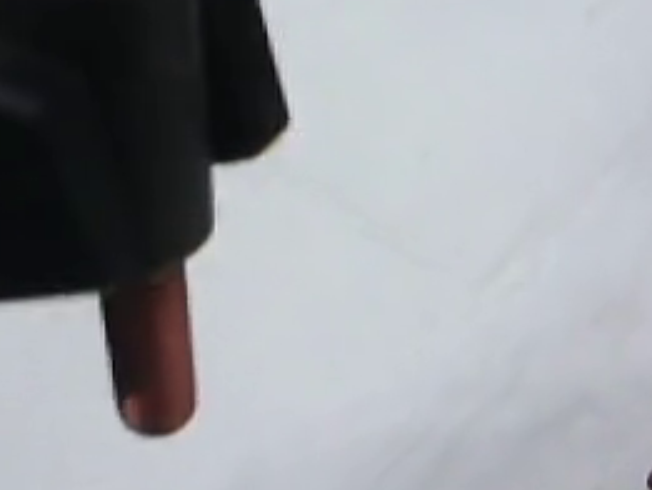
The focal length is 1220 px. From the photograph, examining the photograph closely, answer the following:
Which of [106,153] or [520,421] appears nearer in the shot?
[106,153]

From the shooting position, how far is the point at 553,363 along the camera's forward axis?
46.4cm

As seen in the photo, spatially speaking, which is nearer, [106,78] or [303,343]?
[106,78]

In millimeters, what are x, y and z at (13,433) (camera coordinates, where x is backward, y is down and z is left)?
(-543, 81, 133)

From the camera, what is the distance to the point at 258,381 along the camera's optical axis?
512 millimetres

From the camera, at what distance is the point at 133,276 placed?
0.122m

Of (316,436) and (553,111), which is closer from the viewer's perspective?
(316,436)

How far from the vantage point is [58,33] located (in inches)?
4.36

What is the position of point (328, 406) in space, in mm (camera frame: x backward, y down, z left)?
(-491, 64, -1)

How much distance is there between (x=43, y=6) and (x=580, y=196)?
1.377 feet

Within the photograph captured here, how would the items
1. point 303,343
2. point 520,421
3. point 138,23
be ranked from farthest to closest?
1. point 303,343
2. point 520,421
3. point 138,23

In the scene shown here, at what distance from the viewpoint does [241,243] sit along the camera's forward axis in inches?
22.18

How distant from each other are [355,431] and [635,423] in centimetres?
10.9

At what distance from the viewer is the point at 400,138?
56.7cm

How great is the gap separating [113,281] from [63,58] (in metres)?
0.022

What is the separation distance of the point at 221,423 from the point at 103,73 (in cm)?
40.4

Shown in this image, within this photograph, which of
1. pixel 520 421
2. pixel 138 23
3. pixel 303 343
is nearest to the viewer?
pixel 138 23

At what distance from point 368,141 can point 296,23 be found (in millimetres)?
102

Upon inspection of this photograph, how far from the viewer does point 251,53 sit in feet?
0.389

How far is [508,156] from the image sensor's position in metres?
0.536

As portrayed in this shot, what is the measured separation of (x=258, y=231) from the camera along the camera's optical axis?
56.3cm

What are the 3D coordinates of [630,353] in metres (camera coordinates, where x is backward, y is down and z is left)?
(-0.454, 0.041, -0.115)

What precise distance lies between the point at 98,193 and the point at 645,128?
0.432m
